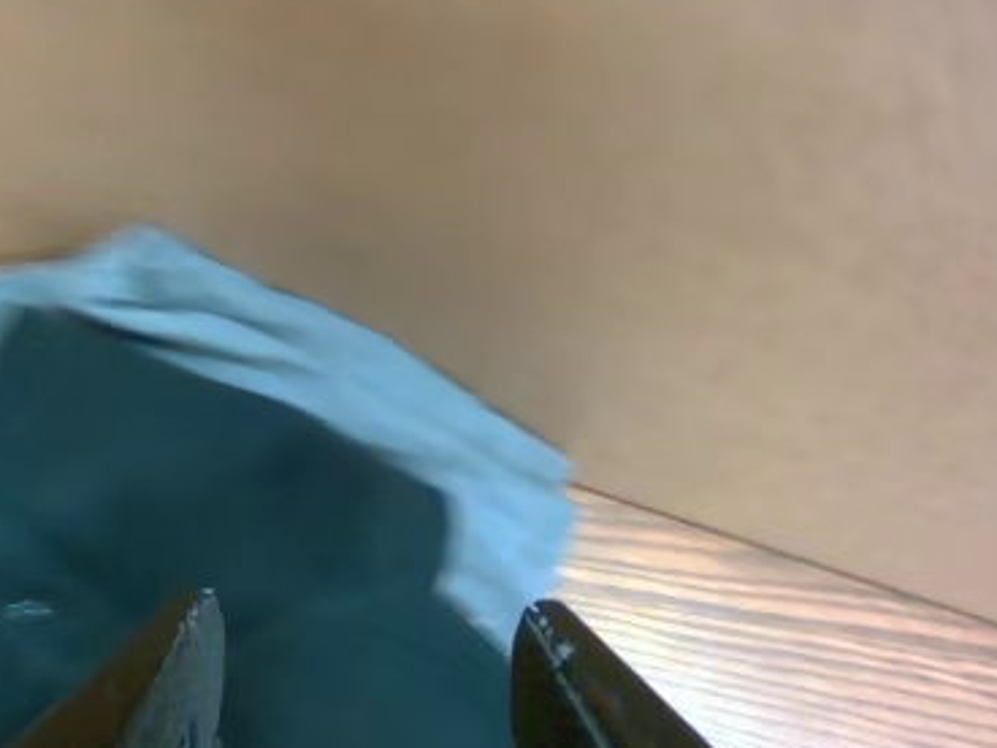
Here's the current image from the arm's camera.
How far to the side of the end effector does the fabric seen at (x=204, y=318) lie?
=> 6.1cm left
Is the fabric seen at (x=204, y=318) still farther away than 50cm along the line the tool tip is pointing?
=> no
